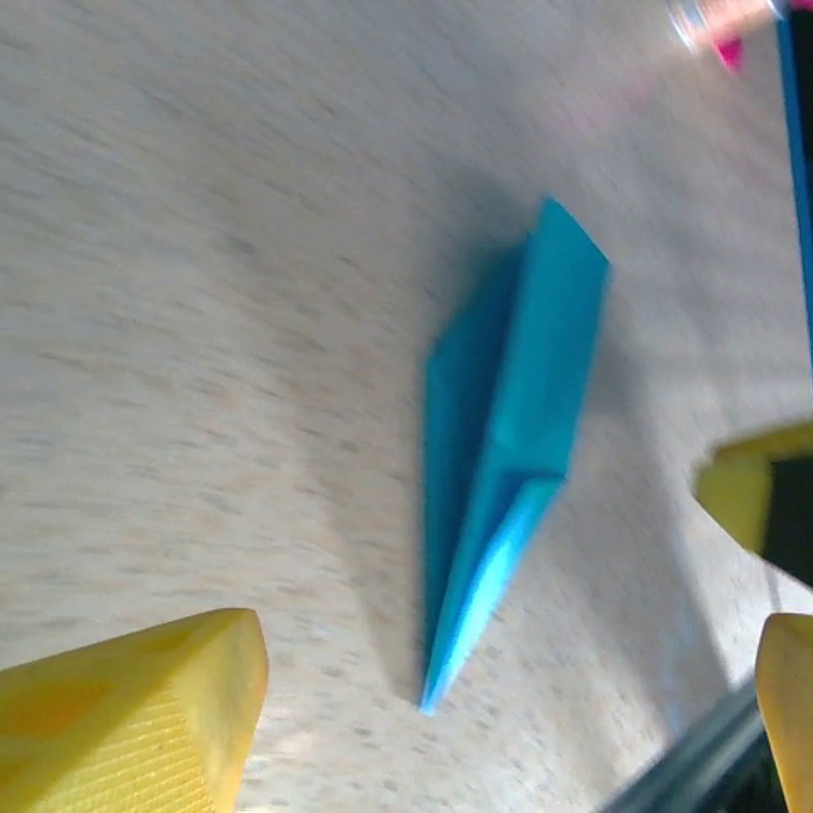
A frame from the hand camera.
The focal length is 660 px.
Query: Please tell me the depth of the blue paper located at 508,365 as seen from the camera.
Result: 246 millimeters
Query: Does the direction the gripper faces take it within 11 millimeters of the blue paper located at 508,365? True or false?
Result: False
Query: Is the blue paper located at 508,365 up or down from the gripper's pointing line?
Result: Down
